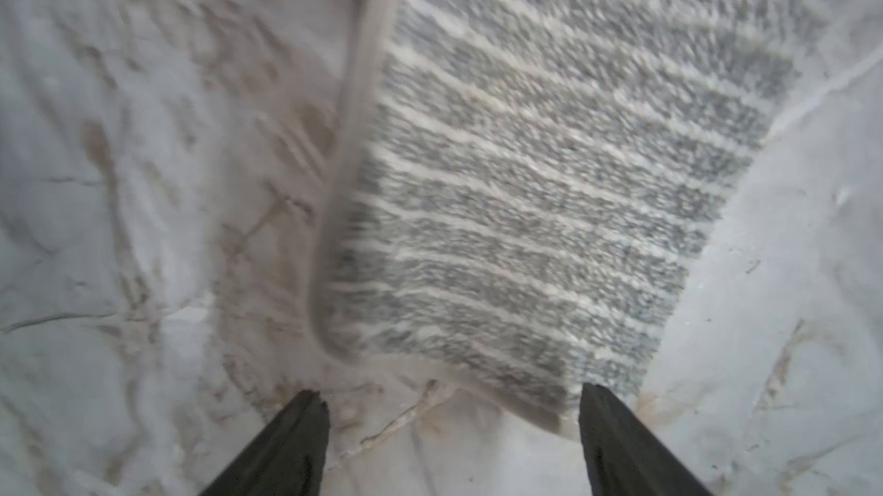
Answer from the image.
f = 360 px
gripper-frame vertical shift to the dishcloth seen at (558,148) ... 2 inches up
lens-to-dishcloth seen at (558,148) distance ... 4 inches
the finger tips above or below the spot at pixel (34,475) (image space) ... above
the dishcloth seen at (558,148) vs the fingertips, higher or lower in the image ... higher
